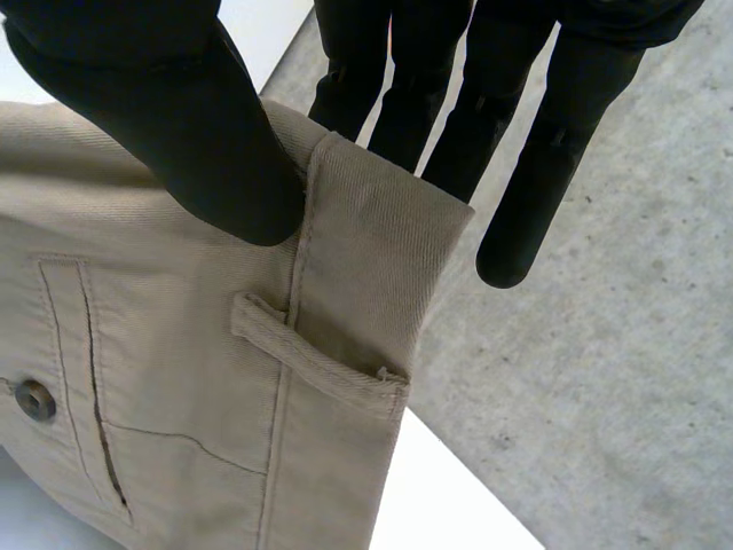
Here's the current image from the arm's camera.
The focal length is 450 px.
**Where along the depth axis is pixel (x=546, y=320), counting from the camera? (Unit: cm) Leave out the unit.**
66.1

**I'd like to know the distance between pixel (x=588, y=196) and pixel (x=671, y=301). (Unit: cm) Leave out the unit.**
18.0

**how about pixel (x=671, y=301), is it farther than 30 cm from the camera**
yes

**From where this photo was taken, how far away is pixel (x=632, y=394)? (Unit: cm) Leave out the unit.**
60.5

